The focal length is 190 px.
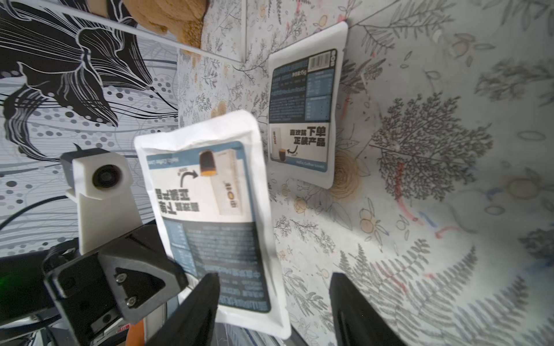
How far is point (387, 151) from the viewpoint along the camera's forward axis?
0.14 m

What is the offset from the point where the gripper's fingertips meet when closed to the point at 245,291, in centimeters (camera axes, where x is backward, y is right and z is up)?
(-2.3, -1.8, -1.6)

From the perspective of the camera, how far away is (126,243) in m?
0.17

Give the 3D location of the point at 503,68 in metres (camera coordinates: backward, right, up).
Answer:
(-0.093, 0.111, 0.047)

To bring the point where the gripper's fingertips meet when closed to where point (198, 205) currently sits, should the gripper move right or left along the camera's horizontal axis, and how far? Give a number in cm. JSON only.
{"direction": "left", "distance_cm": 4.7}

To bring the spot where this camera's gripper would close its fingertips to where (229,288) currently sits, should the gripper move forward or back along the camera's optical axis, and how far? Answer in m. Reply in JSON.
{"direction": "forward", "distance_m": 0.028}

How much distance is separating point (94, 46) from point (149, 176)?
66.1 cm

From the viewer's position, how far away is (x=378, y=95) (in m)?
0.14

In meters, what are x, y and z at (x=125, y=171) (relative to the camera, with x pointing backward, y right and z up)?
(-0.176, -0.135, 0.001)

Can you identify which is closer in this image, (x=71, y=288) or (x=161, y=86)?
(x=71, y=288)

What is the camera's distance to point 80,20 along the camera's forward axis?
51.0cm

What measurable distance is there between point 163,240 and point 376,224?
16.0cm

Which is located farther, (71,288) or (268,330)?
(71,288)

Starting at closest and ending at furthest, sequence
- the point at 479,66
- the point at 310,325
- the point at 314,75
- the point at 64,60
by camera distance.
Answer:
1. the point at 479,66
2. the point at 314,75
3. the point at 310,325
4. the point at 64,60

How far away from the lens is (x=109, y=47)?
1.816 ft

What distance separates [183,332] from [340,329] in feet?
0.21

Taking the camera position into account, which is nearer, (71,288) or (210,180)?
(210,180)

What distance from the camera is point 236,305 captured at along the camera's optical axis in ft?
0.41

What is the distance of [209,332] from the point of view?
0.274 ft

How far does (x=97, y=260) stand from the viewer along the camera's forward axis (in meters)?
0.16

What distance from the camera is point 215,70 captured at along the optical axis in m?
0.37

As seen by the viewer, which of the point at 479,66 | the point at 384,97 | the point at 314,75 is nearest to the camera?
the point at 479,66

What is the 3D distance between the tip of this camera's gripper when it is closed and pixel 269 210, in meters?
0.03

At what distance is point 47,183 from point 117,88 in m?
0.31

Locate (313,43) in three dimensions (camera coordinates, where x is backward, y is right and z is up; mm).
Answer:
(-173, 35, 108)

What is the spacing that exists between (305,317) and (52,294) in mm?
222

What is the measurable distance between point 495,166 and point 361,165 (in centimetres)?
7.0
